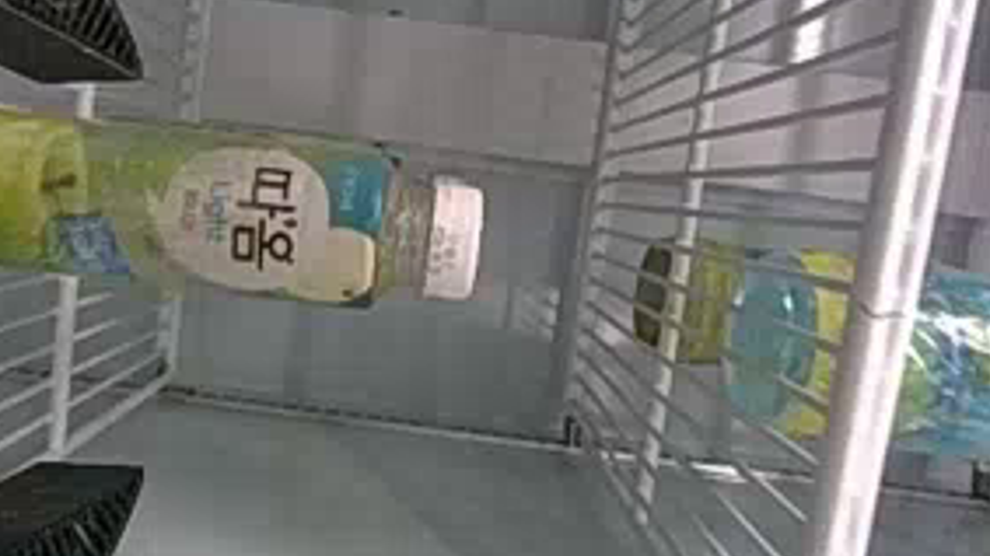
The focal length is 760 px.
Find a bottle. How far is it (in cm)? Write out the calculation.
Position in the image: (285, 215)
Edge pixels: (204, 279), (217, 125)
Span in pixels = √((217 − 204)² + (279 − 125)²) = 155 px
Real span ≈ 5.3 cm
Depth = focal length × real span / span in pixels = 760 × 5.3 / 155 = 26.0 cm
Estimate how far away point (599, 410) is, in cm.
50.1
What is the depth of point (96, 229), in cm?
24.8
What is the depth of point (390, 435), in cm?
49.6
